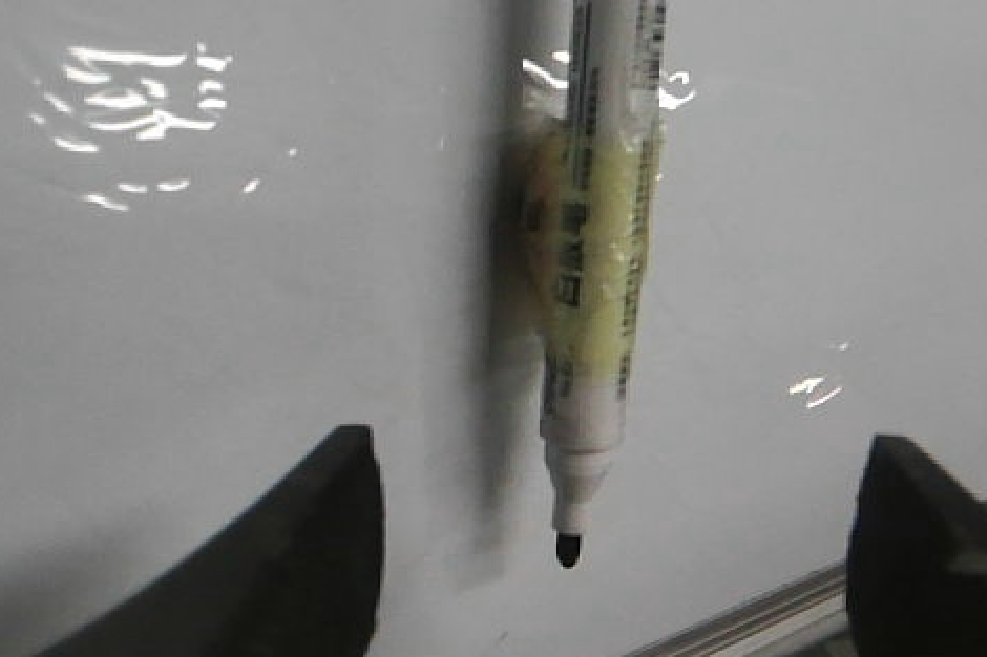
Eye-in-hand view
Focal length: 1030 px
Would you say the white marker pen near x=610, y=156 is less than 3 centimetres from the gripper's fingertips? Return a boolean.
False

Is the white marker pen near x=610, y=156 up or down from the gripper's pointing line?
Up

